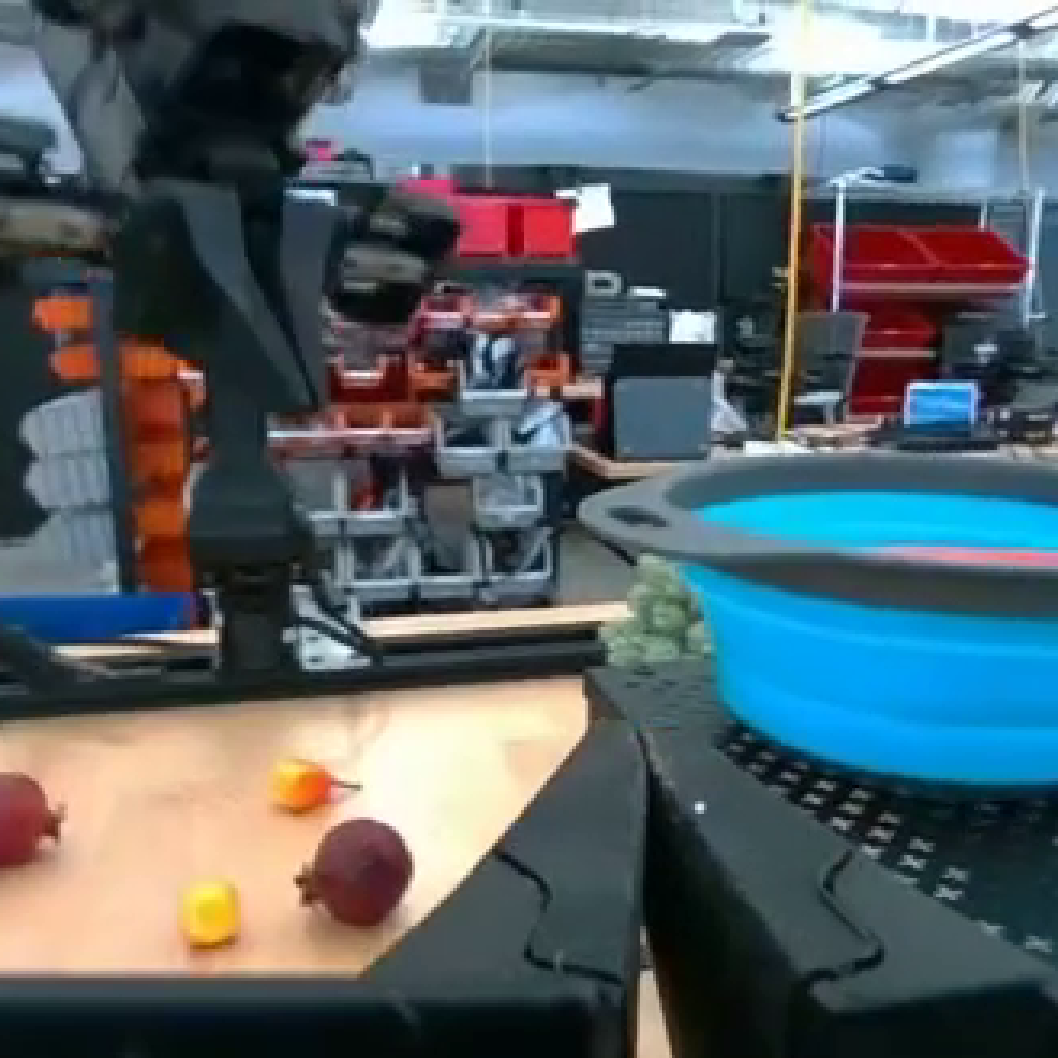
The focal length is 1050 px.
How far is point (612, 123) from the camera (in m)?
5.353
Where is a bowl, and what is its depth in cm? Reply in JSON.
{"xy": [969, 606], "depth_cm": 26.0}
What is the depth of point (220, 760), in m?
0.669
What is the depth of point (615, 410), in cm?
244.7
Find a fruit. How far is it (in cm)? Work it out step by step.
Position in the image: (355, 873)
Edge pixels: (335, 917), (381, 825)
Size in pixels = √((381 - 335)² + (917 - 825)²) = 103 px
Actual size ≈ 4.6 cm
Depth = focal length × actual size / size in pixels = 1050 × 4.6 / 103 = 46.9 cm
